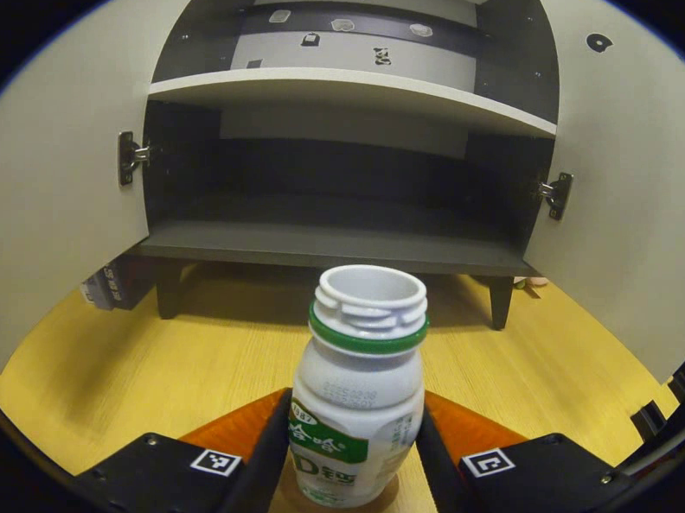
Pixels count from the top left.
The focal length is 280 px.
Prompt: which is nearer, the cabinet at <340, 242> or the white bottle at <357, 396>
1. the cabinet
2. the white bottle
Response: 2. the white bottle

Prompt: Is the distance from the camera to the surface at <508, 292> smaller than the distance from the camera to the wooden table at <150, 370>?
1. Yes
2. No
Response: 2. No

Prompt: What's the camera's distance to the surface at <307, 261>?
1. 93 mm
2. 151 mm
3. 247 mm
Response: 3. 247 mm

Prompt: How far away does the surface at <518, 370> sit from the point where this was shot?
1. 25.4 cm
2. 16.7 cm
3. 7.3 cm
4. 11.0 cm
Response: 1. 25.4 cm

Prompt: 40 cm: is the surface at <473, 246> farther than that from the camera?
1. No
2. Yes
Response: 1. No

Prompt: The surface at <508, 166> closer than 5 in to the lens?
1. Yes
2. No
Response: 2. No

